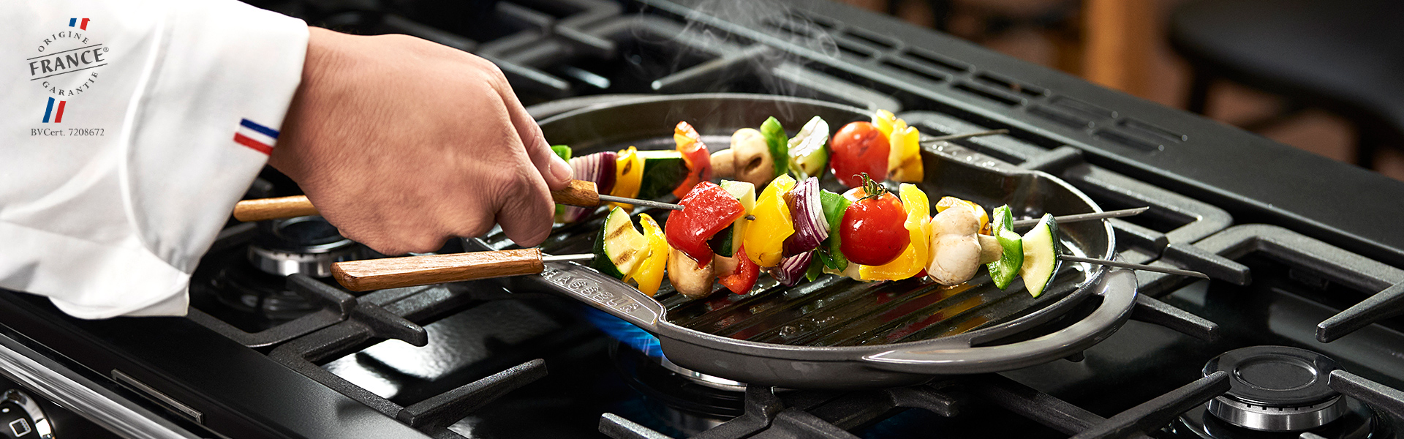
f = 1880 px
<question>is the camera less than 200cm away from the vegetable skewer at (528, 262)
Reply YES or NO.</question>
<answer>YES</answer>
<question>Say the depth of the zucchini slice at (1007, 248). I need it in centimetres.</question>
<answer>83.9cm</answer>
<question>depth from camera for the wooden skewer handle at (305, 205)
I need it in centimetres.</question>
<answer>88.3cm</answer>
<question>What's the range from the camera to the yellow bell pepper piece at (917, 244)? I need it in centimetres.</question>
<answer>86.1cm</answer>
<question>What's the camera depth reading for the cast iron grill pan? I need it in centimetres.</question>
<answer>87.0cm</answer>
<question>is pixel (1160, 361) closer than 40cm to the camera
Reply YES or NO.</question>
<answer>NO</answer>
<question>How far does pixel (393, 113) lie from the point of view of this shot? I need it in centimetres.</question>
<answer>78.3cm</answer>
